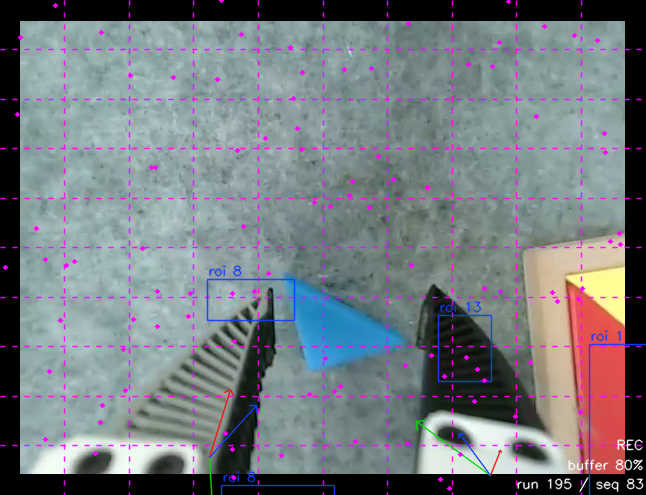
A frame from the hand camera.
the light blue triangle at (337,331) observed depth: 5.3 inches
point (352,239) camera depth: 5.7 inches
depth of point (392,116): 5.7 inches
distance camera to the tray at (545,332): 5.7 inches
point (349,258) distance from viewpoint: 5.7 inches
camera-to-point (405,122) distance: 5.7 inches
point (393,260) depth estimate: 5.8 inches
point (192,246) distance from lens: 5.5 inches
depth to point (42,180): 5.3 inches
